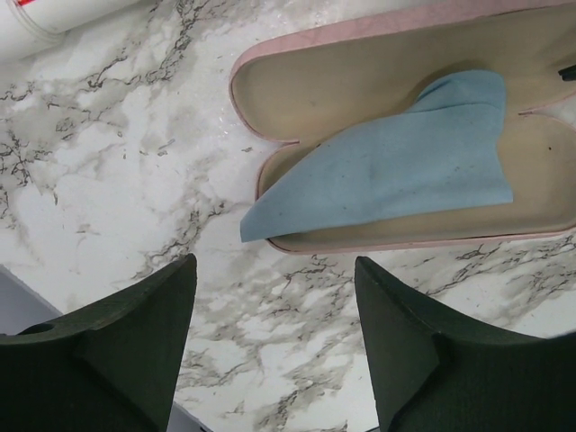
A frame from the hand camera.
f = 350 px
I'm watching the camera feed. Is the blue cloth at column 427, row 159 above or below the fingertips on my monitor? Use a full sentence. The blue cloth at column 427, row 159 appears above the fingertips in the shot.
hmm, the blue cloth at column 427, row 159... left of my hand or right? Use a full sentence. The blue cloth at column 427, row 159 is positioned to the gripper's right.
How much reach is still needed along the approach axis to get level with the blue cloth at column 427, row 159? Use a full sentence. The approach depth from the fingertips to the blue cloth at column 427, row 159 is about 2.2 inches.
